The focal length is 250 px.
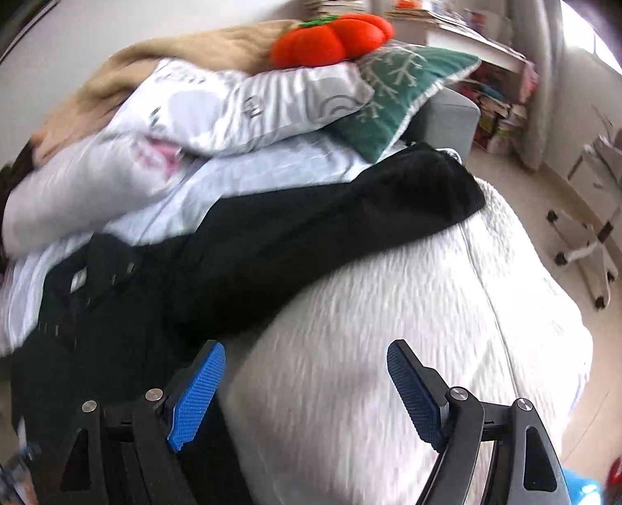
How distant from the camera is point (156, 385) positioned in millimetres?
247

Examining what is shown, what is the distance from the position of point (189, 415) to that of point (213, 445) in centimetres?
21.5

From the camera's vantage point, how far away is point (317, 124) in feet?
1.643

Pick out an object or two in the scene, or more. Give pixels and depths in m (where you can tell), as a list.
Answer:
- orange pumpkin cushion [331,38]
- green cushion [399,96]: 0.399 m
- white textured blanket [407,316]

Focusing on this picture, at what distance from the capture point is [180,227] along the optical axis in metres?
0.436

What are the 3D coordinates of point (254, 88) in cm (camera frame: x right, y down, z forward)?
(-13.7, -41.6, 52.4)

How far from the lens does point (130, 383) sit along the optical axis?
0.831 feet

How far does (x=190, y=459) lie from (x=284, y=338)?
22.1cm

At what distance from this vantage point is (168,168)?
0.467 m

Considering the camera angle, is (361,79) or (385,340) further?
(361,79)

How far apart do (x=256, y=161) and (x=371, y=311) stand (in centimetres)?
47.5

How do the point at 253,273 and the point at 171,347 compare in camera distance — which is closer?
the point at 253,273

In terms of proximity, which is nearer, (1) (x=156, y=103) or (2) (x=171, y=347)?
(2) (x=171, y=347)

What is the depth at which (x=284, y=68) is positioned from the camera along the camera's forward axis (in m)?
0.560

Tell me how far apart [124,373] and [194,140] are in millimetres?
482

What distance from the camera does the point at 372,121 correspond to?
44.7cm

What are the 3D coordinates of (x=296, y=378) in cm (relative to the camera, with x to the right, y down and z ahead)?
(-0.8, 6.8, 12.5)

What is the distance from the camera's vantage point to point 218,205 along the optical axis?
1.044 ft
